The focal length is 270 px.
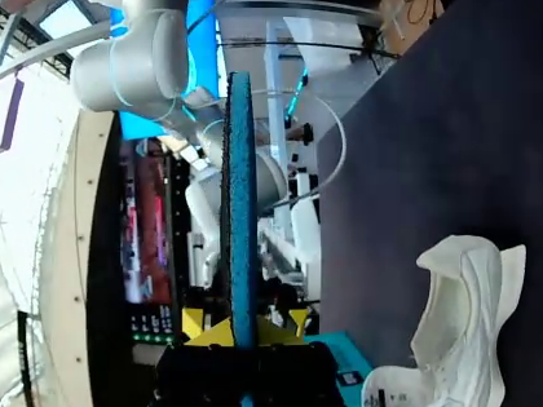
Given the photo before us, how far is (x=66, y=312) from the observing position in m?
3.971

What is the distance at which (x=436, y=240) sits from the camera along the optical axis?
1.193ft

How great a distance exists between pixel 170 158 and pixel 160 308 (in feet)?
11.730

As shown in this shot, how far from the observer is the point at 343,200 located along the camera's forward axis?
79.6 centimetres

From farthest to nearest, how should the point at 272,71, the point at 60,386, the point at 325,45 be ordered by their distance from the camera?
the point at 60,386 > the point at 272,71 > the point at 325,45

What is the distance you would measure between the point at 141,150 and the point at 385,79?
20.737 feet

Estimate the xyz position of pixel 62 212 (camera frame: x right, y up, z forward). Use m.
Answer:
(-4.203, -0.153, 4.364)

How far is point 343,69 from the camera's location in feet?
6.848

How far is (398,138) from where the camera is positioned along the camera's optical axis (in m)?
0.464

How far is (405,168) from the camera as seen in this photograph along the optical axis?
0.451 m

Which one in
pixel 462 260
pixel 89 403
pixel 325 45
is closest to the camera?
pixel 462 260

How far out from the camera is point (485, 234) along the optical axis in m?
0.258

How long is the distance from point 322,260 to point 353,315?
0.353 metres

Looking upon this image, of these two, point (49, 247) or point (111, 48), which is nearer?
point (111, 48)

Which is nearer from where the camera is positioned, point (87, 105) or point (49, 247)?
point (87, 105)

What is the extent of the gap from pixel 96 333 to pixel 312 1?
6.567m

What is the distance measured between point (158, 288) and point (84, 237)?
6.695 feet

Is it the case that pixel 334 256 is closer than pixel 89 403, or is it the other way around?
pixel 334 256

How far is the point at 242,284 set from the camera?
0.082 meters

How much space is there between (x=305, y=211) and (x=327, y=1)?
1.399 metres

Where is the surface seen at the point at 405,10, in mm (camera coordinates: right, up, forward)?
(887, 1236, 1281)

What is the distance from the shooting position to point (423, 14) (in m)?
1.132

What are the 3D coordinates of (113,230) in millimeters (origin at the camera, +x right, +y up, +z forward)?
(-3534, -595, 5382)
